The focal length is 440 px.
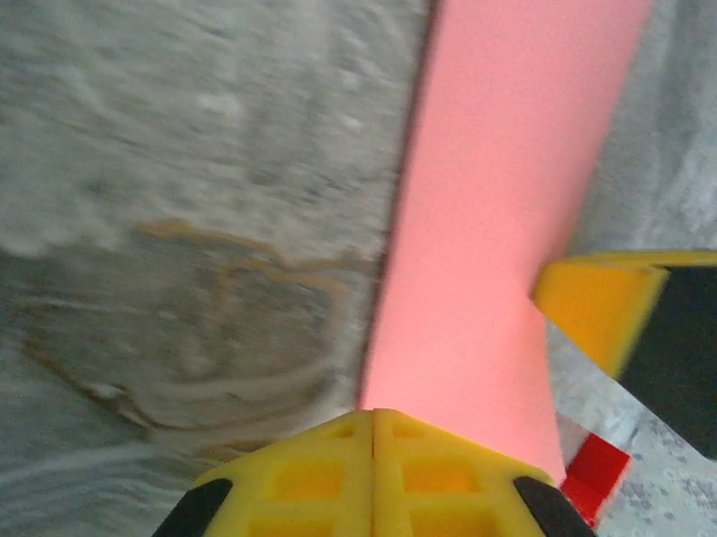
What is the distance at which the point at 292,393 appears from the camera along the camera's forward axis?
89mm

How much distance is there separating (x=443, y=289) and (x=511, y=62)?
5.5 cm

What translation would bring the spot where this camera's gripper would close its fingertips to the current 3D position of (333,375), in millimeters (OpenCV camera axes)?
(-8, -12, 3)

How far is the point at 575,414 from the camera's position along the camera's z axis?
28.8 centimetres

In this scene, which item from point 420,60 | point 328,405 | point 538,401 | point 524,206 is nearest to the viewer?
point 420,60

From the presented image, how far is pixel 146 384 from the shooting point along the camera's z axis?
66 millimetres

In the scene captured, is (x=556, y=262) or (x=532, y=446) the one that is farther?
(x=532, y=446)

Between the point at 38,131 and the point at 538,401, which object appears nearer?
the point at 38,131

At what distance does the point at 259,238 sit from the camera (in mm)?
69

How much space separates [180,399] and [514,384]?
0.147 m

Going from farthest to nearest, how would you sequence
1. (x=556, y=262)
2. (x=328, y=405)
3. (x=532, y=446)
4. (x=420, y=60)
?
(x=532, y=446)
(x=556, y=262)
(x=328, y=405)
(x=420, y=60)

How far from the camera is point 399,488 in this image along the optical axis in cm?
6.1

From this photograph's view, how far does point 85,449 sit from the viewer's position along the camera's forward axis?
63mm

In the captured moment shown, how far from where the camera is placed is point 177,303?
0.064m

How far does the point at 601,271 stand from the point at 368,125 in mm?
96

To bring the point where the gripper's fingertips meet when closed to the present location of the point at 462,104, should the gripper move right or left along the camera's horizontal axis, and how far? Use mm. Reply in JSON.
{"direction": "right", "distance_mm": 19}

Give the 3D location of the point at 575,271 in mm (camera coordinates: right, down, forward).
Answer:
(68, 1, 141)

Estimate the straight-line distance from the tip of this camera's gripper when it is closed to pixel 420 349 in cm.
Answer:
3.1

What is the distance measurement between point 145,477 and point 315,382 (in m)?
0.035

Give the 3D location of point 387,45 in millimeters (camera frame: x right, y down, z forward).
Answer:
(4, -37, 72)

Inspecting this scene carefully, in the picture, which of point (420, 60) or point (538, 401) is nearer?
point (420, 60)

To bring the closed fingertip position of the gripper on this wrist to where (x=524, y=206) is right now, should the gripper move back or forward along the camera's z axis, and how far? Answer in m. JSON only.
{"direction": "forward", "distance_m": 0.033}

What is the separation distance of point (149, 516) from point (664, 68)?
8.17 inches

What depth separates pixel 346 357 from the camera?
96mm

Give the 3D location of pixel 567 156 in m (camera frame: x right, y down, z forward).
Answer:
(0.062, -0.034, 0.133)

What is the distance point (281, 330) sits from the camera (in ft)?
0.263
